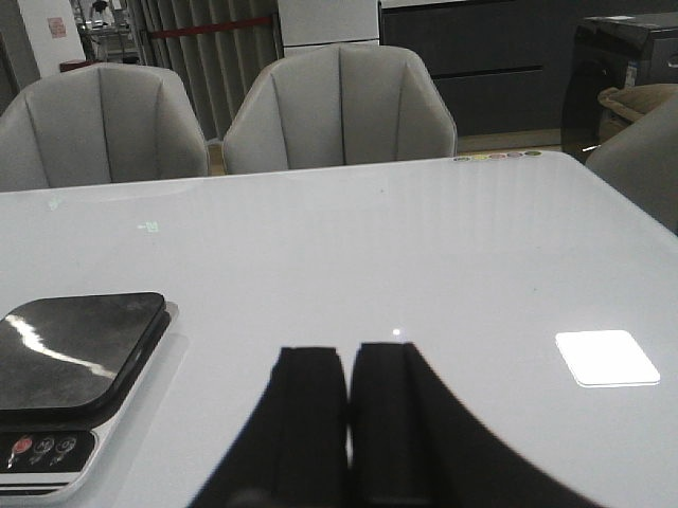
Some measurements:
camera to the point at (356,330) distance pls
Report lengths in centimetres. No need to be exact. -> About 46 cm
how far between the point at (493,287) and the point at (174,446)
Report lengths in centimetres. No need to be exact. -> About 31 cm
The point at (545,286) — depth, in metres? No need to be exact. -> About 0.50 m
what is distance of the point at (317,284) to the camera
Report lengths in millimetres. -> About 535 mm
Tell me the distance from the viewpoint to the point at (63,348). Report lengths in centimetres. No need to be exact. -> About 40 cm
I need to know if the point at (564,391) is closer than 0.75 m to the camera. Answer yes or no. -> Yes
